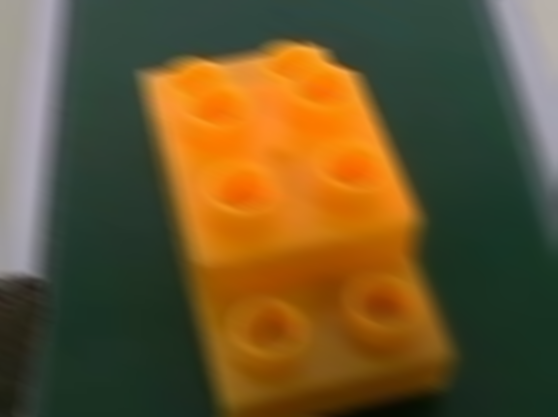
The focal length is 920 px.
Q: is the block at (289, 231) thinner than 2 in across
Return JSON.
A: {"value": true}
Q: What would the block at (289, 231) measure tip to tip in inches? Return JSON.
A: {"value_in": 2.0}
